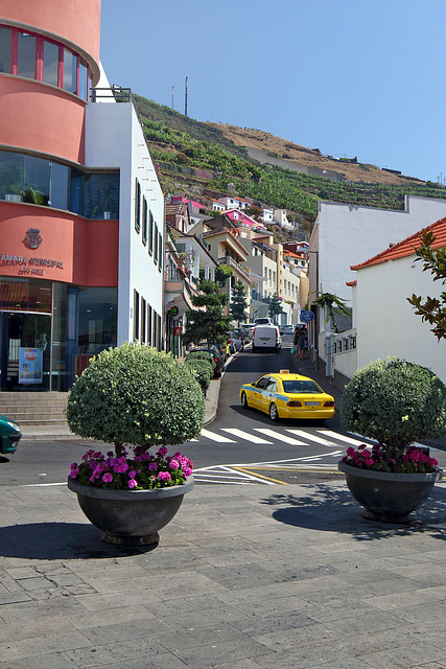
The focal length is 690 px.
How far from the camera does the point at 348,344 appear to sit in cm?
3133

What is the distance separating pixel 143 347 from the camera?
7.41 m

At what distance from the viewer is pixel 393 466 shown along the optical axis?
28.5 feet

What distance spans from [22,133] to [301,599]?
60.4ft

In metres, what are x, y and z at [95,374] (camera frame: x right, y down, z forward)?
(-1.28, 0.40, 6.98)

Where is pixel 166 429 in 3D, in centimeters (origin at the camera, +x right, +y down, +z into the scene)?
(-56, 94, 689)

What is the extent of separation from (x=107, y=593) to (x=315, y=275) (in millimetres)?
41132

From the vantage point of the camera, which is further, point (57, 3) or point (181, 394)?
point (57, 3)

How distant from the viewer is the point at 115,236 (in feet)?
73.4

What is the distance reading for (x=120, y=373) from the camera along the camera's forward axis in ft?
22.8

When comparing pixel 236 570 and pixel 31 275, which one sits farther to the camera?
pixel 31 275

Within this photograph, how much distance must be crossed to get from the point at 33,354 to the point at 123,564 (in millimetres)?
15711

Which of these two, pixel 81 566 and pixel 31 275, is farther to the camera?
pixel 31 275

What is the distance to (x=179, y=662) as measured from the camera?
4.27 metres

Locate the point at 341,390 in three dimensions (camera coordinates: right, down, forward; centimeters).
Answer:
(524, 248, 3084)

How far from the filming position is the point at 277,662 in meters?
4.32

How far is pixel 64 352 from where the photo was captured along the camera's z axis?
21984mm

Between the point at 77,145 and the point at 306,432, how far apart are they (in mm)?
11455

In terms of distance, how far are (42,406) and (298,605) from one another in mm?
15971

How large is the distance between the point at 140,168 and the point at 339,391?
12924 mm

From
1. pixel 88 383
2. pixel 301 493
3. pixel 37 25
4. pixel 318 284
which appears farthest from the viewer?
pixel 318 284

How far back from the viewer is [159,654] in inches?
172

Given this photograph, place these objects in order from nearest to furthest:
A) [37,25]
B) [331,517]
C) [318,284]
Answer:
[331,517] → [37,25] → [318,284]
